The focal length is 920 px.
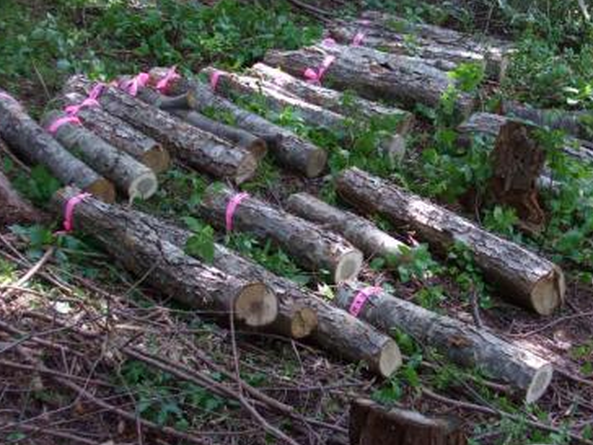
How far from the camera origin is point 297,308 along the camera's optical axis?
468 centimetres

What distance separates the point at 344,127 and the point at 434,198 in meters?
0.99

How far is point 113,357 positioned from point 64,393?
11.3 inches

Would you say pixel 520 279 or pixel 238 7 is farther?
pixel 238 7

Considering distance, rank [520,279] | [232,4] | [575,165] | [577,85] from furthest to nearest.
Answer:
[232,4] > [577,85] > [575,165] > [520,279]

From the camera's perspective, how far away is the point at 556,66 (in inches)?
312

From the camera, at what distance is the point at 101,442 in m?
3.83

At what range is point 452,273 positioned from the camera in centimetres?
555

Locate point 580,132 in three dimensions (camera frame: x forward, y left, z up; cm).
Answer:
(718, -228, 72)

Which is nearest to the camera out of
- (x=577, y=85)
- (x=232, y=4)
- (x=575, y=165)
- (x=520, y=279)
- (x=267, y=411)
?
(x=267, y=411)

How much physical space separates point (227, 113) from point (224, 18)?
2.59 metres

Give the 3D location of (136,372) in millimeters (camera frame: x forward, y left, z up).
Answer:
(4276, 726, -680)

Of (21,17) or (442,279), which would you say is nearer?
(442,279)

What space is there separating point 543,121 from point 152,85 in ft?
10.4

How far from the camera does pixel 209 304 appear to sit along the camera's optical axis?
4790 millimetres

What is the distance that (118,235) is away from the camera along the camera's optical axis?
523cm

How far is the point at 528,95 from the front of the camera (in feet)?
25.7

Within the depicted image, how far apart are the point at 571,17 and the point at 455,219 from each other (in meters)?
4.66

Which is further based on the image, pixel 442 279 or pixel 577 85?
pixel 577 85

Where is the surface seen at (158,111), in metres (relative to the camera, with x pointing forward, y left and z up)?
(6.88, 1.02, 0.82)

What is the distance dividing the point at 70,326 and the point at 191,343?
1.88 feet

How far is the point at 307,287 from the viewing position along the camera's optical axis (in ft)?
17.2

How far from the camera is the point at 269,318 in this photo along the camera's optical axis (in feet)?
15.3
